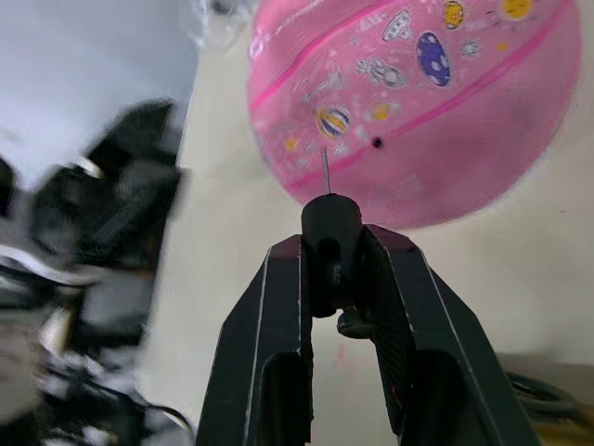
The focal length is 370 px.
Find the real distance, not the image one, between point [561, 406] and point [396, 140]. (Unit: metres)
0.148
What's the depth of point [552, 346] in this frame in metres?
0.184
What's the distance from my viewpoint to point [77, 264] in metres?
0.209
Which is closer to where the photo was taken from, point [561, 406] or point [234, 39]?
point [561, 406]
Can you tell how far point [396, 140] is from the camera in metres?
0.188
what is distance of point [134, 232] to the camera
(Unit: metres)
0.209
What depth does the camera see point [369, 160] at in metres?
0.198
